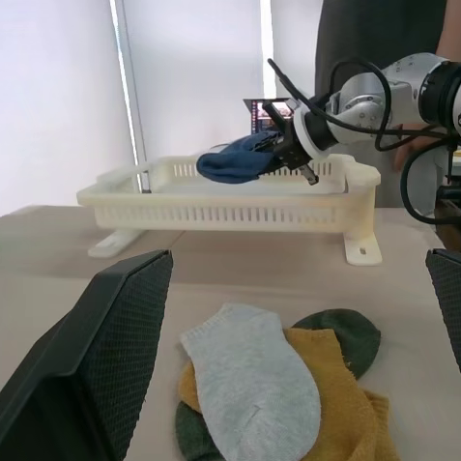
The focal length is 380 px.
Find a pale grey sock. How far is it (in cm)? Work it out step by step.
Pixel: (259, 400)
Opposite edges: (200, 405), (306, 367)
Size in the image = √((306 − 200)² + (405 − 367)²) = 113 px
Real size ≈ 7.4 cm
Distance = focal length × real size ÷ size in the image = 380 × 7.4 ÷ 113 = 24.9 cm
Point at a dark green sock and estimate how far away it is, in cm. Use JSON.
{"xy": [358, 335], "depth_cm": 31.7}
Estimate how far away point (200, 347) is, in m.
0.305
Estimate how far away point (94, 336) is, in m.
0.062
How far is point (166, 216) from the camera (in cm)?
44.1
